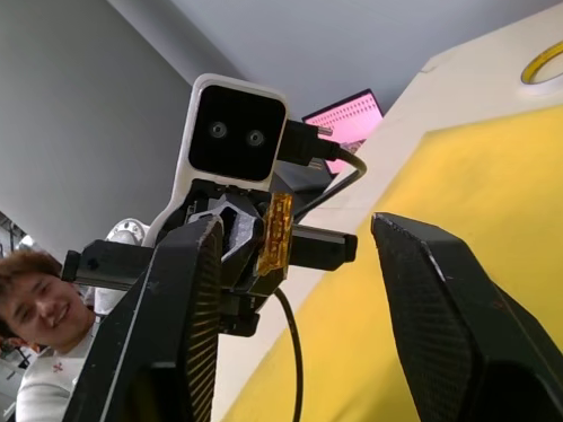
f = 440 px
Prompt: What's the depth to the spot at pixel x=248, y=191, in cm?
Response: The distance from the camera to the spot at pixel x=248, y=191 is 20.5 cm.

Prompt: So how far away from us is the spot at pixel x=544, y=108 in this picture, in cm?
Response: The camera is separated from the spot at pixel x=544, y=108 by 44.8 cm.

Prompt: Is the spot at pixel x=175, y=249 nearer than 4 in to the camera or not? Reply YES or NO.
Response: YES

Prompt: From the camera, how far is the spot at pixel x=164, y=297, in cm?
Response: The camera is separated from the spot at pixel x=164, y=297 by 6.7 cm.

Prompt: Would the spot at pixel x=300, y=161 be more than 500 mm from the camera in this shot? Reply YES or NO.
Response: NO

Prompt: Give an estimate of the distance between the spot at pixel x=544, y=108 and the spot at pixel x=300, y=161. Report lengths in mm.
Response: The estimated distance from the spot at pixel x=300, y=161 to the spot at pixel x=544, y=108 is 354 mm.

